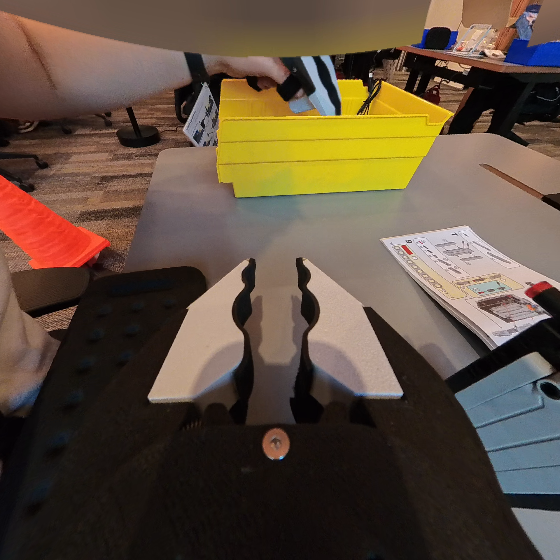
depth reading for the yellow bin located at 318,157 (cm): 30
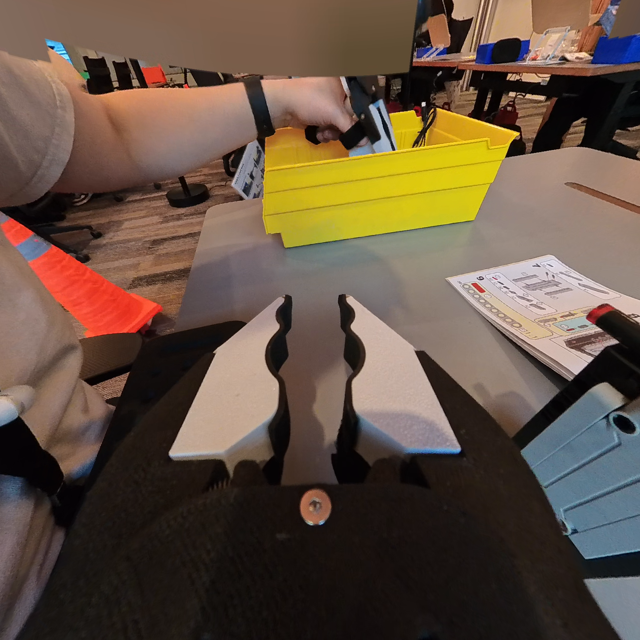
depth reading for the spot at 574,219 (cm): 35
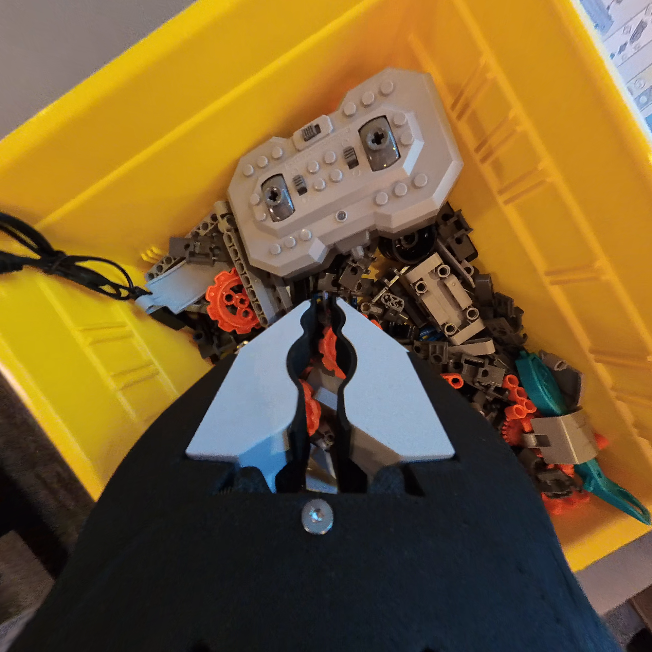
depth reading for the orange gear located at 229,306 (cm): 17
